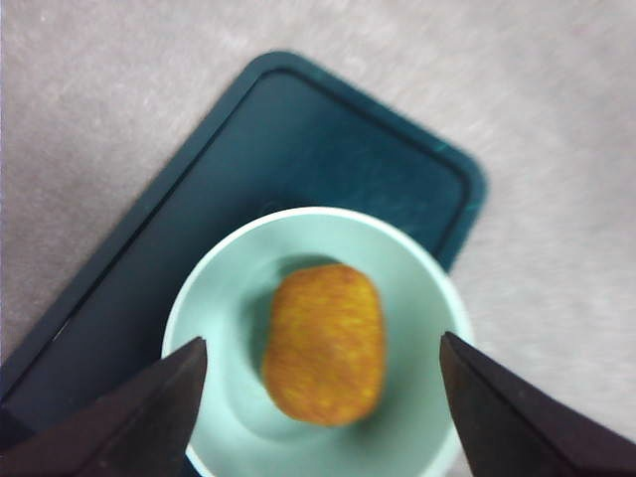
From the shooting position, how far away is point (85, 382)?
0.216m

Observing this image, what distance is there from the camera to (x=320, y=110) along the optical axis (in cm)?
27.5

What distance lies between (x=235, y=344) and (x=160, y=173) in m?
0.104

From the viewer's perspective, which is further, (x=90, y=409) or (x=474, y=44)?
(x=474, y=44)

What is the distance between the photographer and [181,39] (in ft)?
0.928

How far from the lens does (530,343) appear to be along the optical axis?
0.815 feet

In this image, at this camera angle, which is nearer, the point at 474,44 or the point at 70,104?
the point at 70,104

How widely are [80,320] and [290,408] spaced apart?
4.54 inches

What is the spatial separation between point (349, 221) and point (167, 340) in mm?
89

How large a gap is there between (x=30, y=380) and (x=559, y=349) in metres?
0.270

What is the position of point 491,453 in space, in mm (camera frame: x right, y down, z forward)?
(34, 44, 93)

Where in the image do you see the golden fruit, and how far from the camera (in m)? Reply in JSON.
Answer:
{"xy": [324, 343], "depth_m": 0.189}

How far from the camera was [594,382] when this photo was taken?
0.246m

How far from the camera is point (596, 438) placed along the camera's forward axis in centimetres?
7.3

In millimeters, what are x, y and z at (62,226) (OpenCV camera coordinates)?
(-139, -7, 240)

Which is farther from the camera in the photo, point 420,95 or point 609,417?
point 420,95

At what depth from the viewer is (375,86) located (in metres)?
0.287

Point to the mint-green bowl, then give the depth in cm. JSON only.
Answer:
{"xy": [215, 328], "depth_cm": 21.1}

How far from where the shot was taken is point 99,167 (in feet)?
0.827
